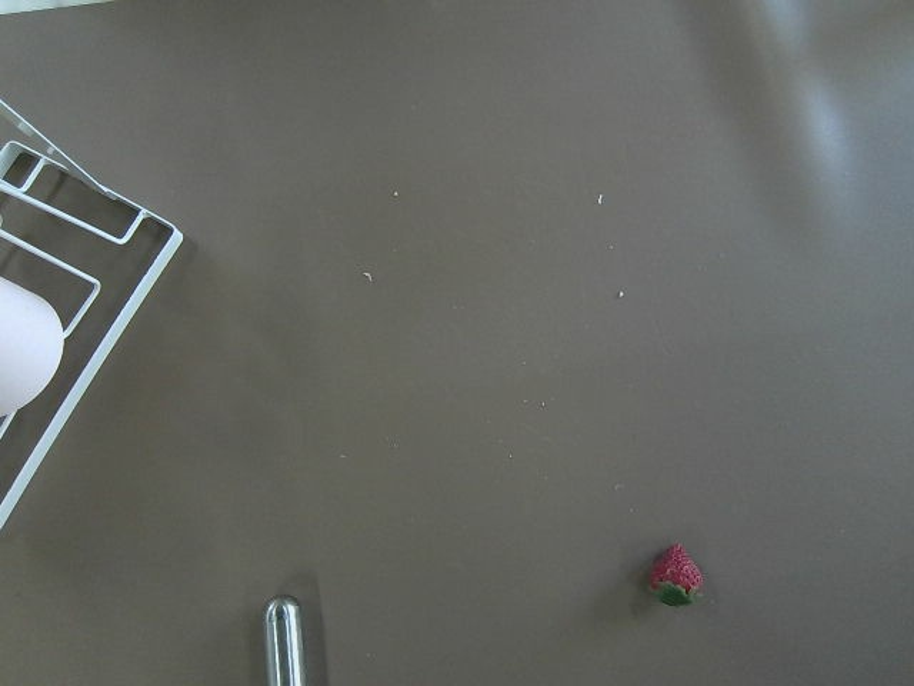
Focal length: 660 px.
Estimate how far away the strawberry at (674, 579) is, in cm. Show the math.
Actual size ≈ 3.1 cm
Edges: (657, 593), (695, 563)
Size in pixels = sqrt((695 - 657)^2 + (593 - 563)^2) = 48 px
Depth = focal length * actual size / size in pixels = 660 * 3.1 / 48 = 42.6 cm
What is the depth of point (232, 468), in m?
0.43
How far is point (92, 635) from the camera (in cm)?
40.7
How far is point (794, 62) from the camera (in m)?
0.51
